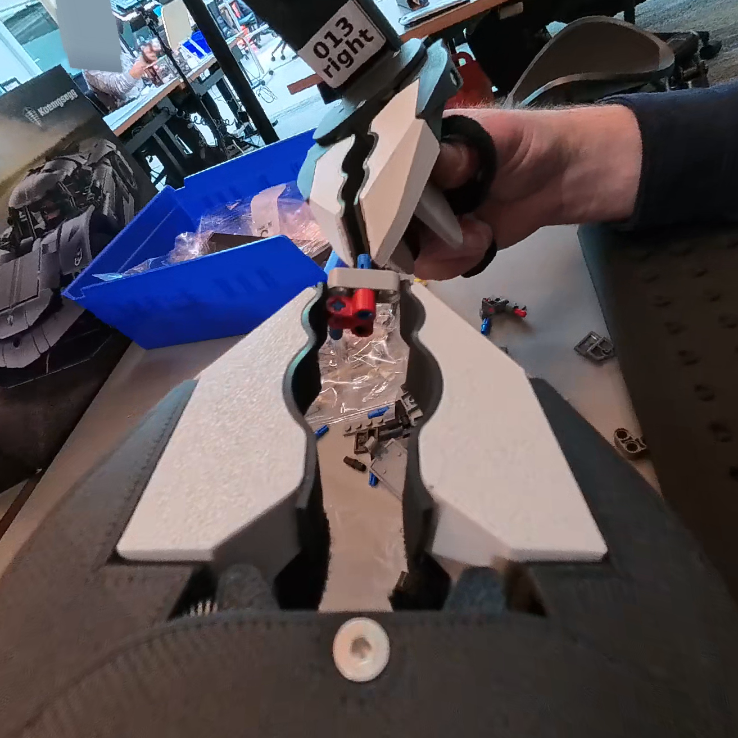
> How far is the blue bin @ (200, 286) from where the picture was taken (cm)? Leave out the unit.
39.5
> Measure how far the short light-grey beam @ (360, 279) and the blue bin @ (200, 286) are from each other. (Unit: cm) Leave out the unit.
29.9
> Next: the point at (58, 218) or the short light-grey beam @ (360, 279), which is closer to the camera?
short light-grey beam @ (360, 279)
